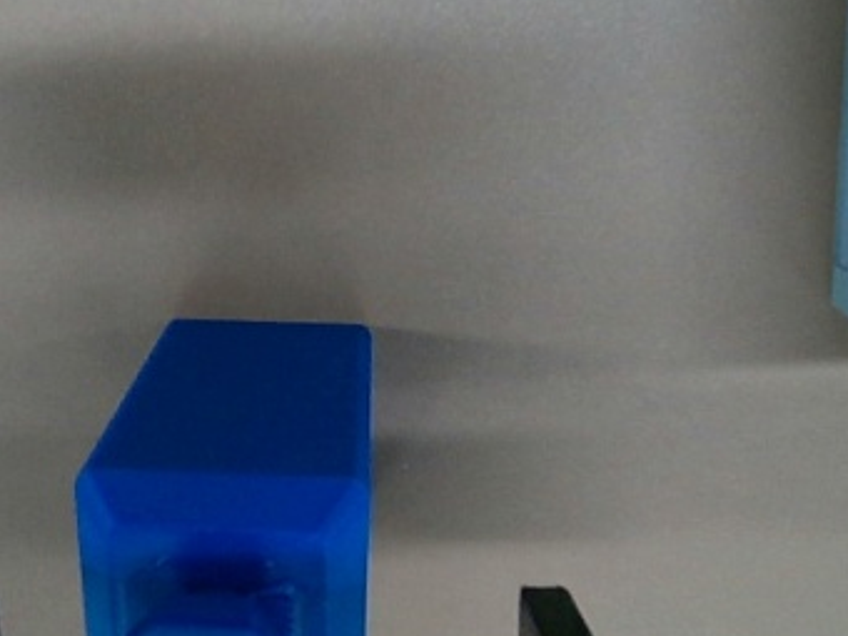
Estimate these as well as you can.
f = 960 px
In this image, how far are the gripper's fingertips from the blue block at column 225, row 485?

It measures 2.1 centimetres.

